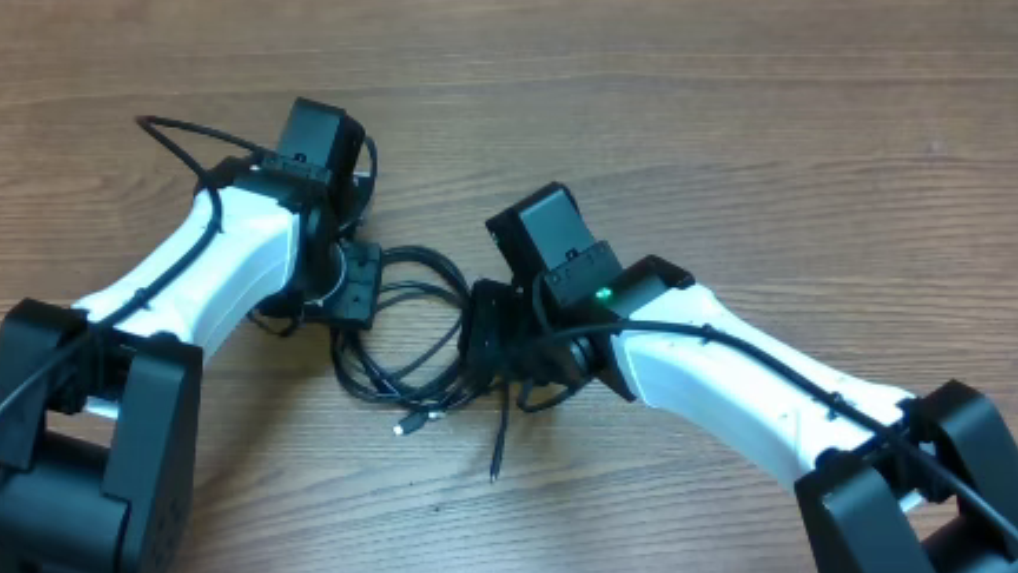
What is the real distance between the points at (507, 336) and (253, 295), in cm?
23.2
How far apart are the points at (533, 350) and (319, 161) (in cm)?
20.1
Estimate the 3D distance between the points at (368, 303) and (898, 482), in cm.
44.5
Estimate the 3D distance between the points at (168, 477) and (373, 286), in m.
0.37
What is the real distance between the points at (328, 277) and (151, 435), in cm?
32.9
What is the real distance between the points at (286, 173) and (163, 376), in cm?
23.9
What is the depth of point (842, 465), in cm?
46.6
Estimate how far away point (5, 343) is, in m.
0.50
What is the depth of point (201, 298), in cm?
55.3
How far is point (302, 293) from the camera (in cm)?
80.7
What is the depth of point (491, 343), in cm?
80.8
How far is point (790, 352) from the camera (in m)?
0.55
